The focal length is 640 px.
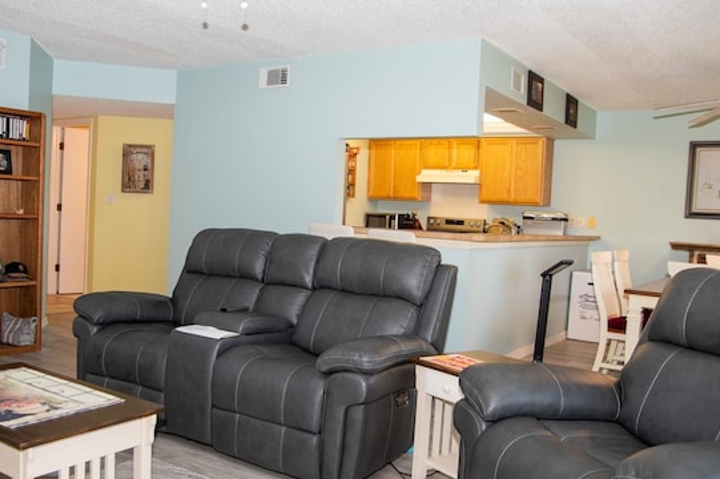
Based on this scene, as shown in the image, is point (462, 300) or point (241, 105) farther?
point (241, 105)

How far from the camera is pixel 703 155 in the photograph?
687 centimetres

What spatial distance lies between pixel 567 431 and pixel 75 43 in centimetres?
485

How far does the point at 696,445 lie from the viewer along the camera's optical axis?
1719mm

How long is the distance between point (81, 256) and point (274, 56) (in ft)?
13.7

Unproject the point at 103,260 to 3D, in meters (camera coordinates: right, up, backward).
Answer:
(-3.01, -0.24, -7.44)

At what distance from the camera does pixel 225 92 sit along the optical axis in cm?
586

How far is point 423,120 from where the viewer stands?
15.9 ft

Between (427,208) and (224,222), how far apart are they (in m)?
3.29

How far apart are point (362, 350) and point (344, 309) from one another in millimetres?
660

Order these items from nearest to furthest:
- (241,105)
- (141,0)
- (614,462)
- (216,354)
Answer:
(614,462) → (216,354) → (141,0) → (241,105)

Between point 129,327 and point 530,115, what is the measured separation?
3.95 metres

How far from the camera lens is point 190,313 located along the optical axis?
3889 mm

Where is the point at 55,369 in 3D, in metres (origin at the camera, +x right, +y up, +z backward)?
(-2.20, -0.93, -4.58)

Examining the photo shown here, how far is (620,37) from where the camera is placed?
435 centimetres

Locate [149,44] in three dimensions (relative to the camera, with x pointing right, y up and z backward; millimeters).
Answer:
(-1725, 1599, -5200)

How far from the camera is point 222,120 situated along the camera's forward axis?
589 cm

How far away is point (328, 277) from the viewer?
3547 mm

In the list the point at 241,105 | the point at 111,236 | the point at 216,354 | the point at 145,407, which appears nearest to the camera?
the point at 145,407

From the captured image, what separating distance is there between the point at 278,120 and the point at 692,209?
178 inches

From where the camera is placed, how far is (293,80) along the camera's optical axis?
18.0 feet

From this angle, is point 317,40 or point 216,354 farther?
point 317,40

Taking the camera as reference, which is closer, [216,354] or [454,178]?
[216,354]
